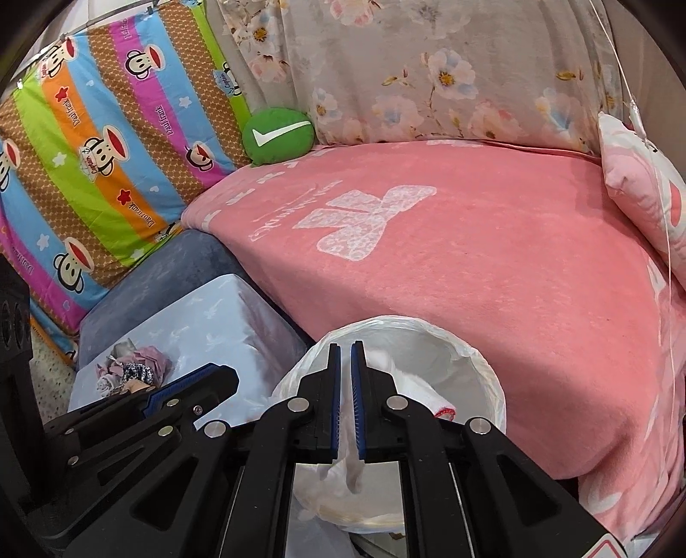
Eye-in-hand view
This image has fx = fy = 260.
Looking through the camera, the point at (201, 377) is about 13cm away.
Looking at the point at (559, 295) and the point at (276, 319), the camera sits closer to the point at (559, 295).
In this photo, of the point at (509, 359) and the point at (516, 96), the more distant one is the point at (516, 96).
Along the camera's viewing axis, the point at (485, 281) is 30cm out.
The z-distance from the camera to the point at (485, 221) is 39cm.
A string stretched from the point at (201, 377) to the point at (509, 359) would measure 28cm.
